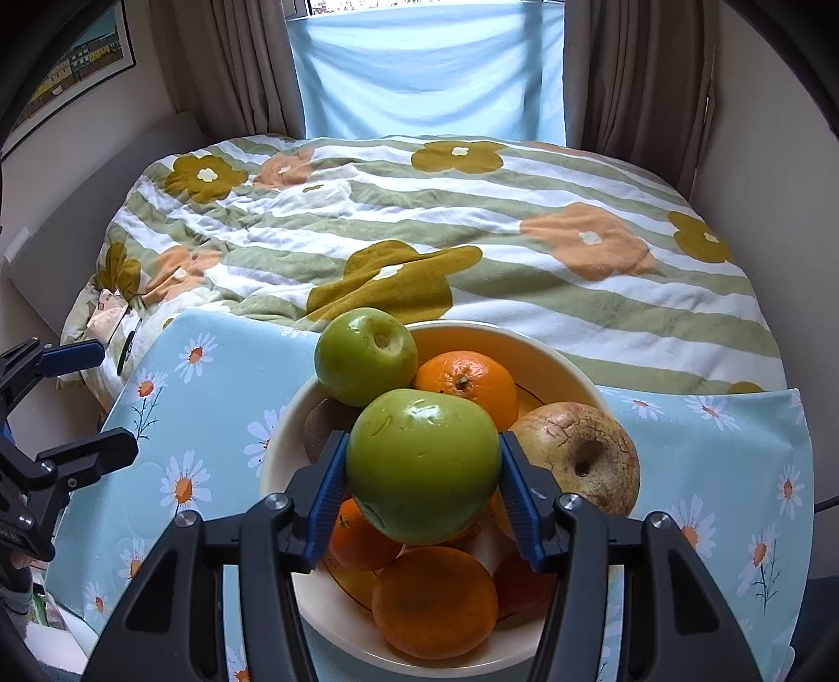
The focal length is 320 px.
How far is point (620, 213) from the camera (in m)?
0.602
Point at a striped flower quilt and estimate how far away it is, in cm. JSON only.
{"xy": [446, 221], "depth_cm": 61.4}
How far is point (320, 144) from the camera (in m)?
0.880
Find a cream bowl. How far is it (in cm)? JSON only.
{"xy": [556, 362], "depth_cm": 17.5}
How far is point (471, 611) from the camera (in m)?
0.097
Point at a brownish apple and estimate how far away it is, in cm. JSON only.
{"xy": [582, 462], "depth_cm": 11.6}
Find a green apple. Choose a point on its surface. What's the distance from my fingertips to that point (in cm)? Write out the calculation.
Where the fingertips would meet: pixel (423, 447), depth ≈ 12.9 cm
Green apple: pixel (365, 362), depth ≈ 14.9 cm
Ahead = object depth - fingertip depth = 14.9 - 12.9 = 2.0 cm
Right of the fingertips ≈ -2.7 cm
Down from the fingertips ≈ -3.4 cm
Total distance = sqrt(ahead^2 + right^2 + down^2) = sqrt(2.0^2 + (-2.7)^2 + (-3.4)^2) = 4.8 cm
